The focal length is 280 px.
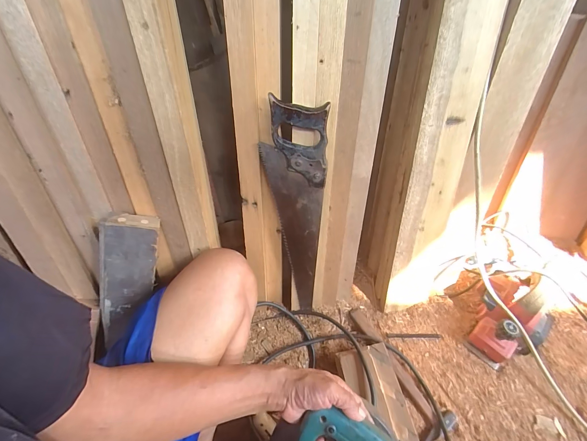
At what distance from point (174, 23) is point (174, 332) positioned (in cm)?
40.3

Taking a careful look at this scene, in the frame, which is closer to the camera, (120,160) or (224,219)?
(120,160)

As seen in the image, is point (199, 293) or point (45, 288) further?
point (199, 293)

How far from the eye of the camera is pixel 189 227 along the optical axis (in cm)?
48.3

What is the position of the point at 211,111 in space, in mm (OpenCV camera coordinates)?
(-207, -273, 697)

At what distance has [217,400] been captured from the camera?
0.35 meters

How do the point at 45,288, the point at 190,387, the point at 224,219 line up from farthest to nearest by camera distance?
the point at 224,219
the point at 190,387
the point at 45,288

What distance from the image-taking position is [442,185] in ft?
1.85

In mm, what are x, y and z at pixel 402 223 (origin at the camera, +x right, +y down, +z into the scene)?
(231, 7, 587)

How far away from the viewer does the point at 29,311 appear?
242 millimetres

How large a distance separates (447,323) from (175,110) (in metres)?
0.74

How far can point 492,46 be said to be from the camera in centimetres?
48.0

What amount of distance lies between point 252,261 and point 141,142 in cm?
30.4

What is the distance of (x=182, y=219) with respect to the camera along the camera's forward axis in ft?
1.55

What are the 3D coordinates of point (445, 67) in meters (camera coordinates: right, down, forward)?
(0.259, -0.261, 0.474)

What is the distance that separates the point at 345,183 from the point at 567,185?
0.74 metres

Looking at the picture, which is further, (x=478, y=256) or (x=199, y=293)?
(x=478, y=256)

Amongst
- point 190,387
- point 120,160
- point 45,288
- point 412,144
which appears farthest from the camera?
point 412,144

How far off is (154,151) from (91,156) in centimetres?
9.3

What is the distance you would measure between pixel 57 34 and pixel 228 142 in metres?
0.41

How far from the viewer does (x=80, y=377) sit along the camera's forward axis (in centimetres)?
27.1

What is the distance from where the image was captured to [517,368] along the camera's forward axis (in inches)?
24.46

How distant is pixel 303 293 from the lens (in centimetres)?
64.7
